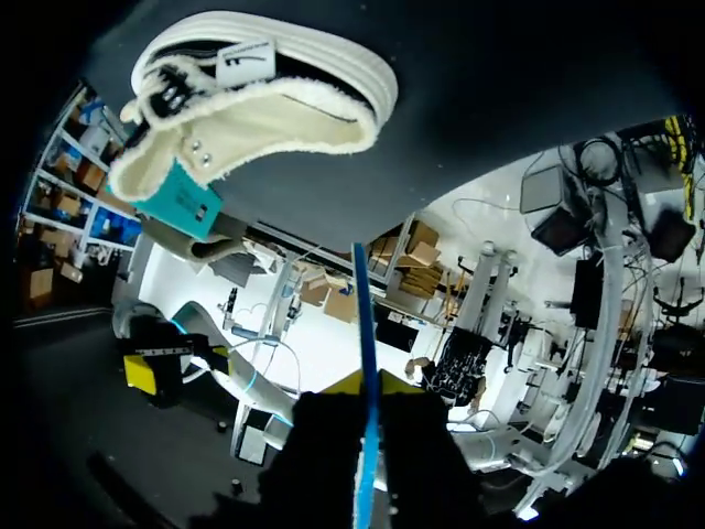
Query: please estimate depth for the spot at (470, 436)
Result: 18.8 in.
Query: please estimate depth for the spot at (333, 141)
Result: 5.6 in.
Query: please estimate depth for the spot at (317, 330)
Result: 125.3 in.
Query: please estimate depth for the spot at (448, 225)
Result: 69.7 in.
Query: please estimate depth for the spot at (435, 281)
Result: 118.0 in.
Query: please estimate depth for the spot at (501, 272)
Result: 68.8 in.
